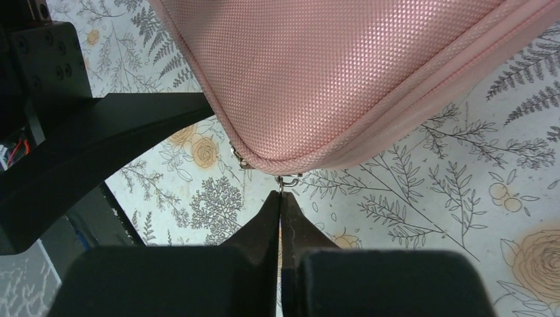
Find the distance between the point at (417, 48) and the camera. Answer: 3.9 in
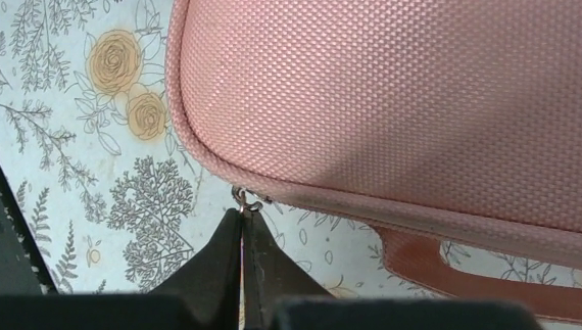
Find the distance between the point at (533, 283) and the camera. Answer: 7.2 in
